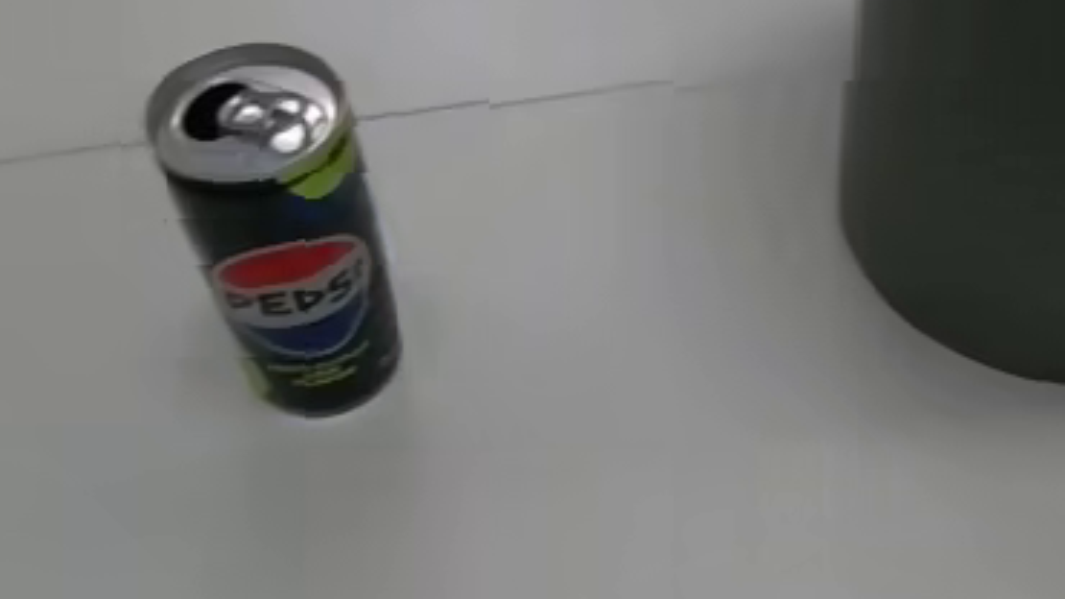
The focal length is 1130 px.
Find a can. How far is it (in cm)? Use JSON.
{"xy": [269, 177], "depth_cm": 28.3}
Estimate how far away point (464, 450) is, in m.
0.360
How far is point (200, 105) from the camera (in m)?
0.294
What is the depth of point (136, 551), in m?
0.337
